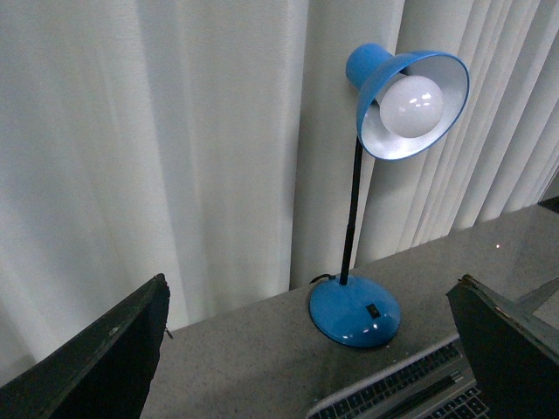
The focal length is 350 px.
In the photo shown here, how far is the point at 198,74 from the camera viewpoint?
36.9 cm

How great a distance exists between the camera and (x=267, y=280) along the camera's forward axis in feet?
1.804

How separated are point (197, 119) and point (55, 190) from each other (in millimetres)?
165

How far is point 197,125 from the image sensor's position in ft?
1.299

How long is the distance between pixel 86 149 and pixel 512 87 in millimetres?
660

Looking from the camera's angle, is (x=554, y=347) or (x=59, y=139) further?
(x=59, y=139)

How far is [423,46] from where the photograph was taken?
444 millimetres

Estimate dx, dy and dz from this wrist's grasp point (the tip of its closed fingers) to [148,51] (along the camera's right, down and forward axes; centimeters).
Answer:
(-12.7, -16.9, 21.1)

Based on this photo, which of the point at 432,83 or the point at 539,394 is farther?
the point at 432,83

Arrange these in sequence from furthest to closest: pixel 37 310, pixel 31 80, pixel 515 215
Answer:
pixel 515 215 → pixel 37 310 → pixel 31 80

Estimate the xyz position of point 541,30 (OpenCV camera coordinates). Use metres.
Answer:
(0.406, -0.286, 0.536)

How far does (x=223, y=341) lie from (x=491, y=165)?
0.605 m

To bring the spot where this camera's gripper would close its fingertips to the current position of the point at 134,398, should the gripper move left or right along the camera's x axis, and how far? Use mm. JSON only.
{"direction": "left", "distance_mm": 43}

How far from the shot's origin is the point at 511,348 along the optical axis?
0.255 feet

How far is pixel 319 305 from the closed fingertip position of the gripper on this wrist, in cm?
45.7

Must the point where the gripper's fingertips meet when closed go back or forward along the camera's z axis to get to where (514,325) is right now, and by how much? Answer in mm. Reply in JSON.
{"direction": "back", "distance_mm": 23}

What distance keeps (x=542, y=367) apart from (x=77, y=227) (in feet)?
1.376

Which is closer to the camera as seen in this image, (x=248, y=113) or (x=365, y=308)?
(x=248, y=113)

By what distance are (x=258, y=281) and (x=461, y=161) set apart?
1.409 ft

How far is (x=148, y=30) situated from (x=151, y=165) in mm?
125

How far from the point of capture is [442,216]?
2.314 feet

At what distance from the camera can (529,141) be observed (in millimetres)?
695

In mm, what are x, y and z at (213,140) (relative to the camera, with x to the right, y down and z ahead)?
(-78, -90, 418)

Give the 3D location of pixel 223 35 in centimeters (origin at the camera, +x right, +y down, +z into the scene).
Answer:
(-5.7, -18.4, 35.5)

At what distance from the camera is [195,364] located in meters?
0.459

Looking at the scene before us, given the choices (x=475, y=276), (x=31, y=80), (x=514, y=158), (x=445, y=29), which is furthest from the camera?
(x=514, y=158)

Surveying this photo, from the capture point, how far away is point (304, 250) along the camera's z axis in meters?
0.590
